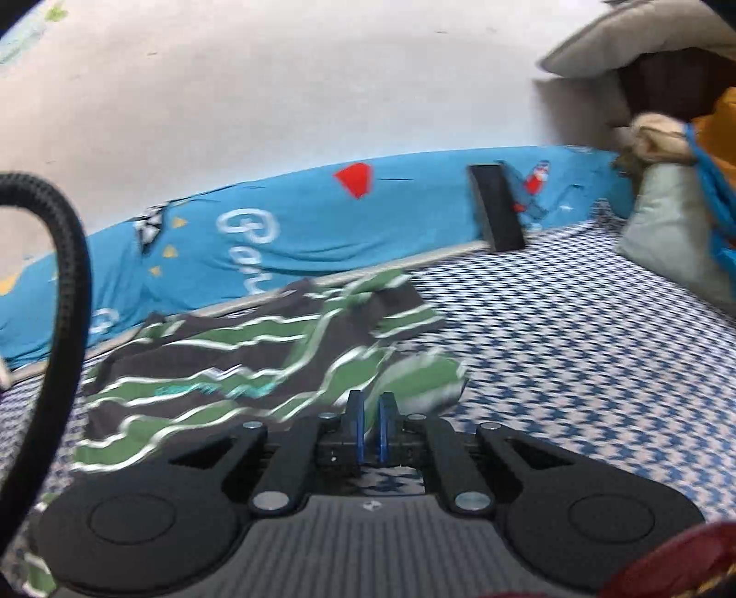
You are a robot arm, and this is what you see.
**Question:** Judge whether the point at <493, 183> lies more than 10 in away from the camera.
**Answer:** yes

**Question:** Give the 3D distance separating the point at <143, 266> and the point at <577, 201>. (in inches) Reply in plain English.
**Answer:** As the crow flies, the point at <143, 266> to the point at <577, 201> is 32.0 in.

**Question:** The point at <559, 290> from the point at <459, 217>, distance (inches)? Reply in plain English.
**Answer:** The distance from the point at <559, 290> to the point at <459, 217> is 8.5 in.

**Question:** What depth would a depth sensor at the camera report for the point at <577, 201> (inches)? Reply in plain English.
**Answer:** The depth at the point at <577, 201> is 23.6 in.

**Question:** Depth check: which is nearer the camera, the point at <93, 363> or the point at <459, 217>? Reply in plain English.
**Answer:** In the comparison between the point at <93, 363> and the point at <459, 217>, the closer to the camera is the point at <93, 363>.

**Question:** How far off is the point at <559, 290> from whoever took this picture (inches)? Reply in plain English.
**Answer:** The z-distance from the camera to the point at <559, 290> is 15.8 in.

